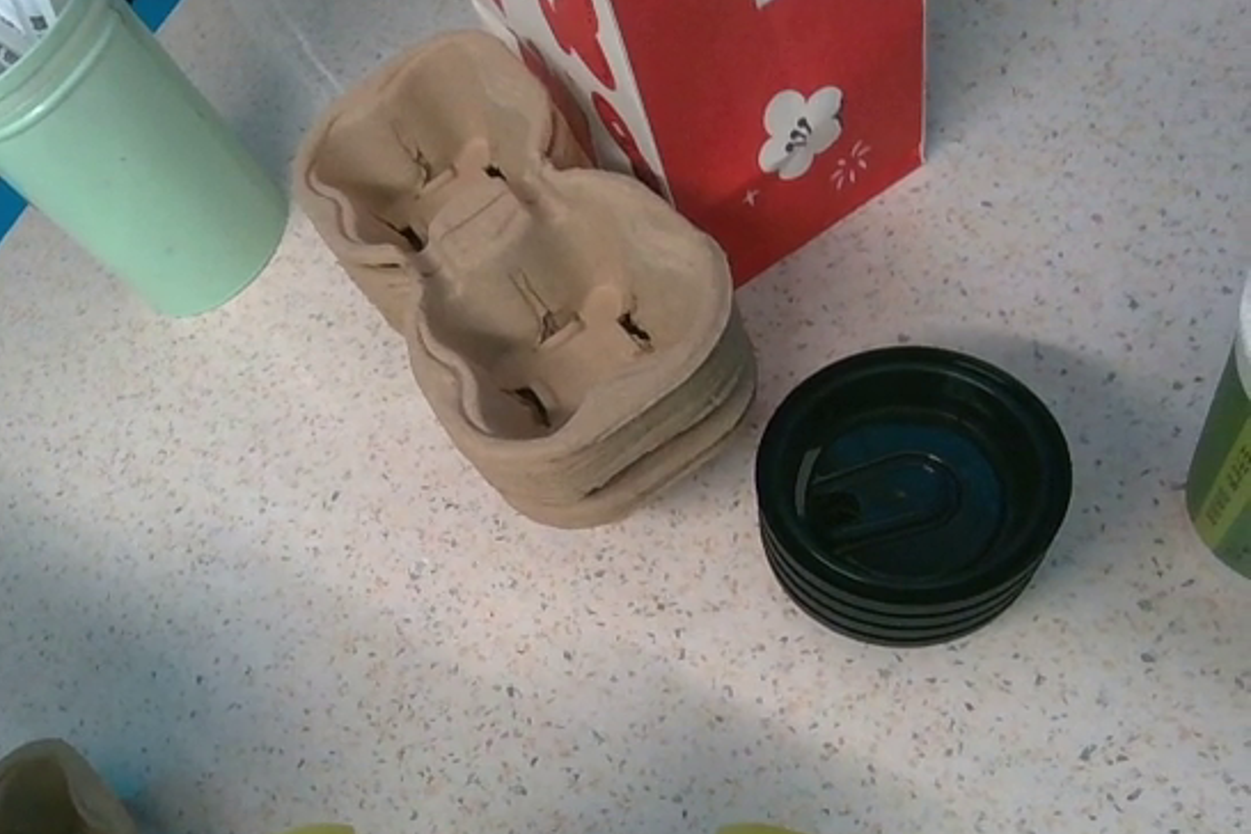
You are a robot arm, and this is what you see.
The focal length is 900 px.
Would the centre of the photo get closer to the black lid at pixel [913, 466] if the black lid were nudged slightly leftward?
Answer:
Yes
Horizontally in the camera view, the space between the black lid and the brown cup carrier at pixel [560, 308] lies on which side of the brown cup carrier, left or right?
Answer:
Right
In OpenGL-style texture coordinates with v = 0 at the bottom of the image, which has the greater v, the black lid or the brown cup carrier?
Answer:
The brown cup carrier
